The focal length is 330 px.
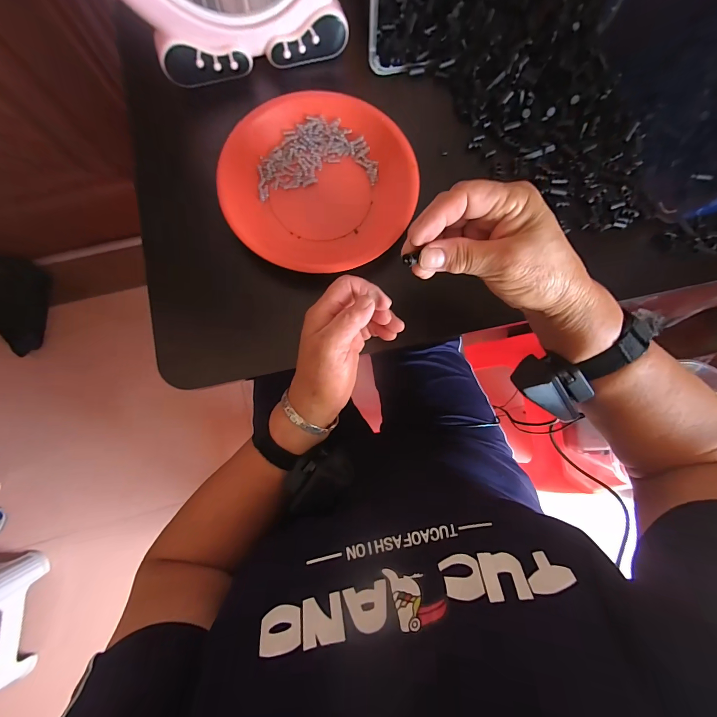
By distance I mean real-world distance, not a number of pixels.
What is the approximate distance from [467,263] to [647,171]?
0.32 m

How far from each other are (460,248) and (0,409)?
1.44 m

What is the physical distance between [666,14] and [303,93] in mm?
389

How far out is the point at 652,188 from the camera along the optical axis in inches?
14.59

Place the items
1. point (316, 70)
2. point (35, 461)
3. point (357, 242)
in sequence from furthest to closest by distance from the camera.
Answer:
point (35, 461)
point (316, 70)
point (357, 242)

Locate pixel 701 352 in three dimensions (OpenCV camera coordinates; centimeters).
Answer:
(60.5, -1.0, 58.0)

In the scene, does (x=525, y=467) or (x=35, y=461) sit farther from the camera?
(x=35, y=461)

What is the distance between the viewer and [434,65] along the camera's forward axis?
376 millimetres

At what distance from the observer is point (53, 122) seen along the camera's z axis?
2.351 feet

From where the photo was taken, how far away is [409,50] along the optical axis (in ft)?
1.22

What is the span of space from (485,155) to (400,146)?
10.4 centimetres

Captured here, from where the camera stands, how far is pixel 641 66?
1.228ft

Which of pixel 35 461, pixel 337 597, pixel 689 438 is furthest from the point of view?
pixel 35 461

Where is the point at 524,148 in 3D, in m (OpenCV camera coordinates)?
(0.185, -0.234, 0.367)

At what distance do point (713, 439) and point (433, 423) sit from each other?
0.29 meters

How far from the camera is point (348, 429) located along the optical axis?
54.6cm

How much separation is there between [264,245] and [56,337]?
3.878 feet

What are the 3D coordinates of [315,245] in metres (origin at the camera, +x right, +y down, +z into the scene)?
(-0.044, -0.118, 0.342)

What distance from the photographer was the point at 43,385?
1.07 metres

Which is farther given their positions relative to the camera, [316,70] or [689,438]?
[316,70]

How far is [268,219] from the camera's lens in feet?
1.11

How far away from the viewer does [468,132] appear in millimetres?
368

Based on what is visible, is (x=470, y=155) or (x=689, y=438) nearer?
(x=689, y=438)
